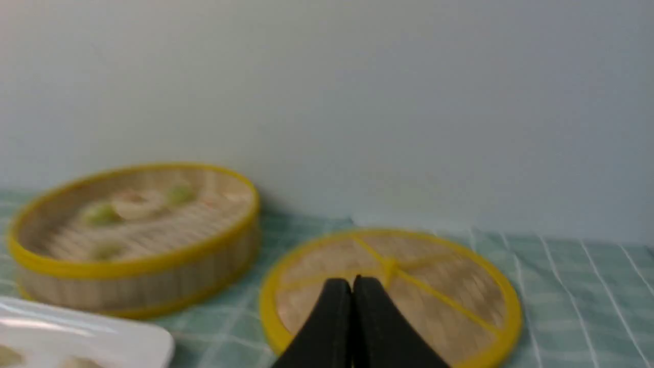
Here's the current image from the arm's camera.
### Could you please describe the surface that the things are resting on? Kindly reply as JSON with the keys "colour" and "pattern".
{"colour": "grey-green", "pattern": "light grid lines"}

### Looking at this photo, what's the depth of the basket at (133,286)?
43.4 centimeters.

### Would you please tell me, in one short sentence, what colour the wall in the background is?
The wall is a pale grey.

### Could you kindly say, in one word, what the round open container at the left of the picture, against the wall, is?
Basket

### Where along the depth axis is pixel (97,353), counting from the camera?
40.2 centimeters.

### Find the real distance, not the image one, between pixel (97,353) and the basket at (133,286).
6.3 centimeters.

